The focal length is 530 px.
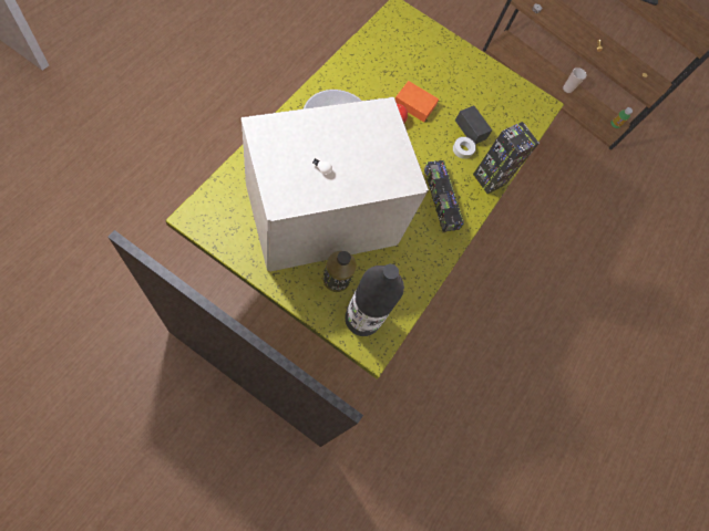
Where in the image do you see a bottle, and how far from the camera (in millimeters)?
(373, 299), 1038 millimeters

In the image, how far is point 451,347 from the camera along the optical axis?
6.532 ft

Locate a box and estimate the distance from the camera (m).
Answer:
(443, 196), 1.395 m

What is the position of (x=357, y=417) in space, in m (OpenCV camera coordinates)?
(0.006, 0.306, 1.073)

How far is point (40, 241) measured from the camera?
1.904m

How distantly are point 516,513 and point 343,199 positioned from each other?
4.404ft

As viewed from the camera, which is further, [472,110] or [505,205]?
[505,205]

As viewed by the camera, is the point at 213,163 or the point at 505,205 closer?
the point at 213,163

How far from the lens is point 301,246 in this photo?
119.4 centimetres

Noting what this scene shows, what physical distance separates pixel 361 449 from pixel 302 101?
3.739ft

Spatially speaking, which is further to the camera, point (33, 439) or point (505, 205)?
point (505, 205)

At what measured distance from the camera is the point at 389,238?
1303 millimetres

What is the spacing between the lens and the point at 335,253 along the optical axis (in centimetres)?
121.2

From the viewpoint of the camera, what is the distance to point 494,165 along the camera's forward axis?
4.526 ft

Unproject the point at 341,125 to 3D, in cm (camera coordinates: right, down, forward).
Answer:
(-2.7, -30.0, 114.4)

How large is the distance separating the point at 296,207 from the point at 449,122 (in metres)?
0.686

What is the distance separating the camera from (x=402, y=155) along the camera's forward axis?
1.139 metres

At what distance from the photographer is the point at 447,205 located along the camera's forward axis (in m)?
1.386

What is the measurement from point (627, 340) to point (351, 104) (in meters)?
1.581
